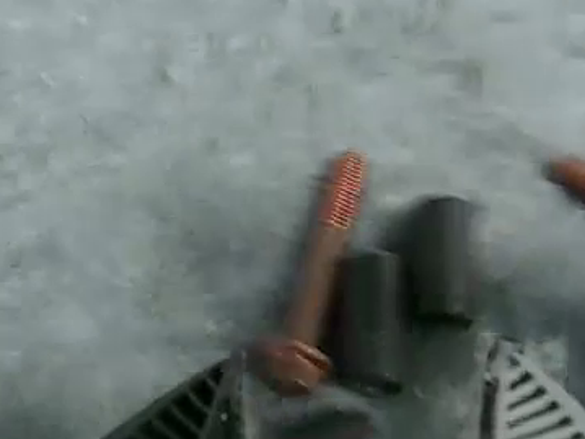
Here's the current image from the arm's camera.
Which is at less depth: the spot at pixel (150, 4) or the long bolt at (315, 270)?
Looks like the long bolt at (315, 270).
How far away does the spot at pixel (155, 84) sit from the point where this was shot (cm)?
I'd estimate 24 cm.
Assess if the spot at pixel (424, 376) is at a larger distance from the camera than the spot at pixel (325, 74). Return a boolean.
False
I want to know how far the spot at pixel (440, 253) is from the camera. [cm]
The depth is 20 cm.
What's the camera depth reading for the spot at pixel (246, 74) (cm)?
About 24 cm.
